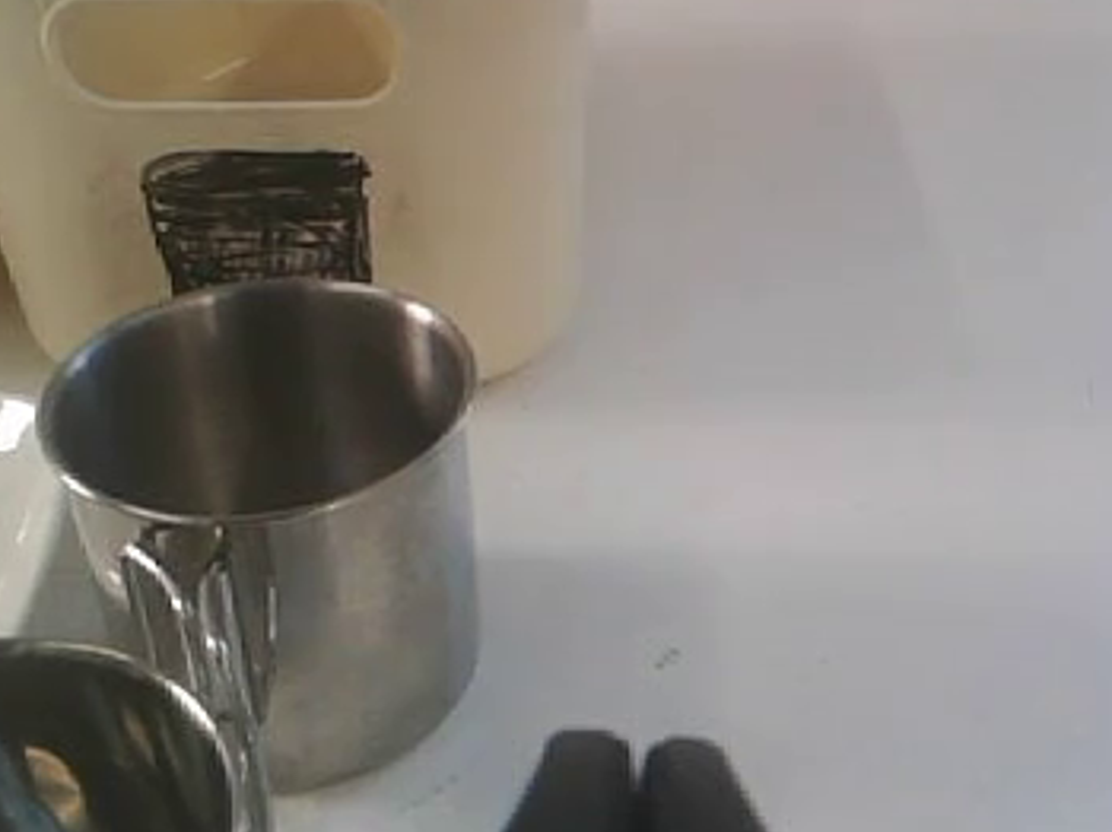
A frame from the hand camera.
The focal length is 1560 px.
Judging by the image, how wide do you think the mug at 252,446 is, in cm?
8.0 centimeters.

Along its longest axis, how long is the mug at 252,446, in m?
0.117 meters.

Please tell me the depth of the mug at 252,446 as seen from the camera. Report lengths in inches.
15.3 inches.

